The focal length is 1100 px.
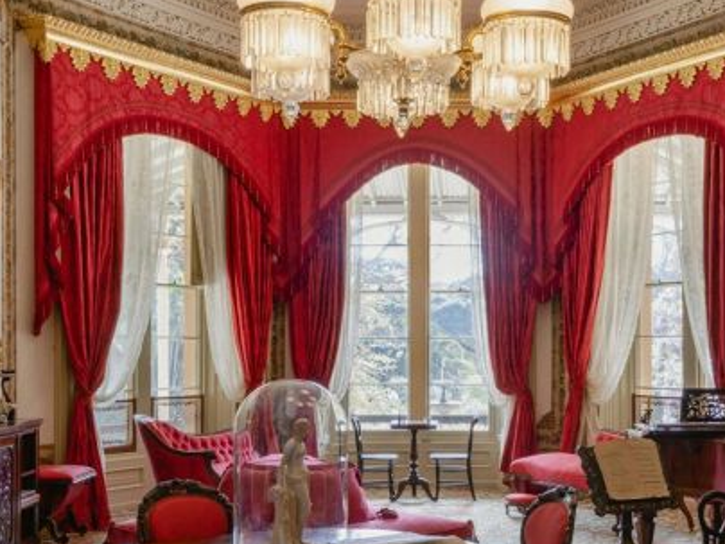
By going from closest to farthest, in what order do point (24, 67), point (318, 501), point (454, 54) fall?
point (318, 501) < point (454, 54) < point (24, 67)

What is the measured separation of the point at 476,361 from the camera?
1026cm

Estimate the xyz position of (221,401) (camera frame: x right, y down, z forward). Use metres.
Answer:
(-1.22, 1.12, 9.67)

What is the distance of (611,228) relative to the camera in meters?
9.33

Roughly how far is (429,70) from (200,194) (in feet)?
16.2

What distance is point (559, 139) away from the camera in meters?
9.69

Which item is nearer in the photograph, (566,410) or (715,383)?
(715,383)

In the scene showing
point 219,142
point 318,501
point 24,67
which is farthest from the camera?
point 219,142

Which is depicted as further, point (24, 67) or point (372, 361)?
point (372, 361)

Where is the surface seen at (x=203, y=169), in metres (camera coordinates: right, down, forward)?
(-1.35, -0.87, 9.40)

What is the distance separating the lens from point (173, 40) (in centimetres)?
894

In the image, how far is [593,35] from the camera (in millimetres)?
9359

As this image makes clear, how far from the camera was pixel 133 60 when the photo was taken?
27.8ft

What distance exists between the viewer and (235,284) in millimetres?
9496

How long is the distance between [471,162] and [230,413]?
310 centimetres

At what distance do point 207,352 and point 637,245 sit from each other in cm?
381

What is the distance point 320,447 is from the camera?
5.28 metres

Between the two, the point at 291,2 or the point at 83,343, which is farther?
the point at 83,343

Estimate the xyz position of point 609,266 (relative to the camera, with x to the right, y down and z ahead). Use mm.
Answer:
(2112, -47, 9326)

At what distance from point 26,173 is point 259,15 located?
11.3 ft

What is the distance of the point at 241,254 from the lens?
9525mm

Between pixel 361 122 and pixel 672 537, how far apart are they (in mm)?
4469

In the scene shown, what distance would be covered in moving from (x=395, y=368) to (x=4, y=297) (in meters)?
4.02
